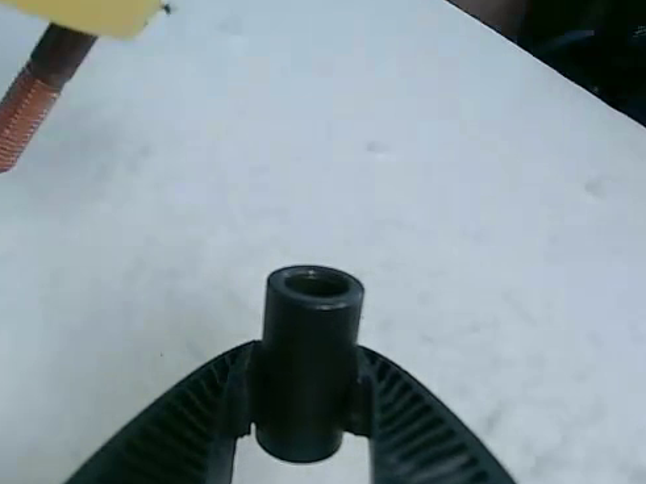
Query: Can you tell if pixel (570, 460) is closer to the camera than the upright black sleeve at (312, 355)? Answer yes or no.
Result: No
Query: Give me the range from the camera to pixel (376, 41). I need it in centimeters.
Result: 45.8 centimeters
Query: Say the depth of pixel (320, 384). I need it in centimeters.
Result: 10.9 centimeters
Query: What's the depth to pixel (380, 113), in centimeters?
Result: 39.1 centimeters
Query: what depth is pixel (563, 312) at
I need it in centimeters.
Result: 29.9 centimeters
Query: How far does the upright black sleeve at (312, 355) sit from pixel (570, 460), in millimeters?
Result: 183 millimeters
